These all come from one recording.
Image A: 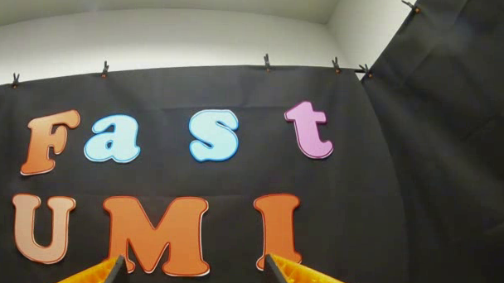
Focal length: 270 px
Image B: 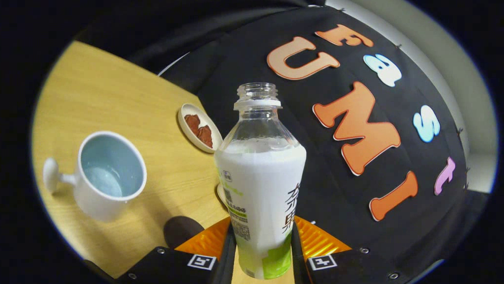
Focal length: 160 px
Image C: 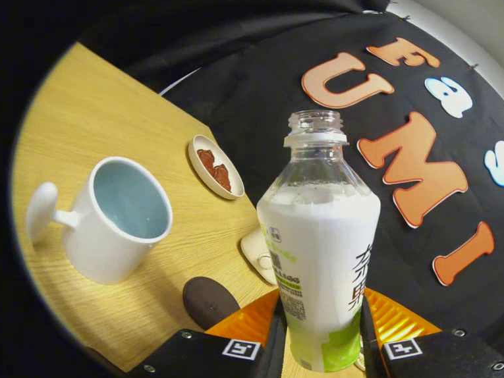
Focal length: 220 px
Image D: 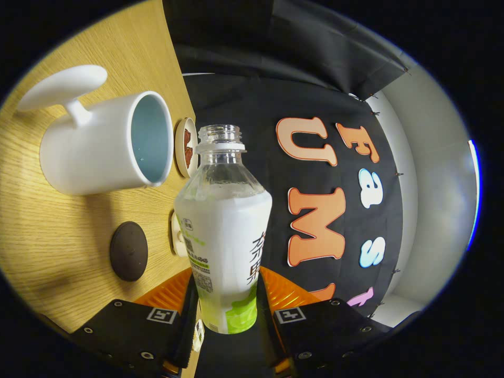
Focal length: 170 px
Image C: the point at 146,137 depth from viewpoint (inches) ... 16
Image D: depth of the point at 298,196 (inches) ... 25
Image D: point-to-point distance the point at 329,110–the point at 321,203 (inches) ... 25
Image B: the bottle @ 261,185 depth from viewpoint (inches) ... 3
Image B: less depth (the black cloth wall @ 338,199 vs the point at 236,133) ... point at 236,133
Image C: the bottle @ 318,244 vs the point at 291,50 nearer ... bottle @ 318,244
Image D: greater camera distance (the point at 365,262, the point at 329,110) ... point at 329,110
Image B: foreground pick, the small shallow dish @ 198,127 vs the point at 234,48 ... small shallow dish @ 198,127
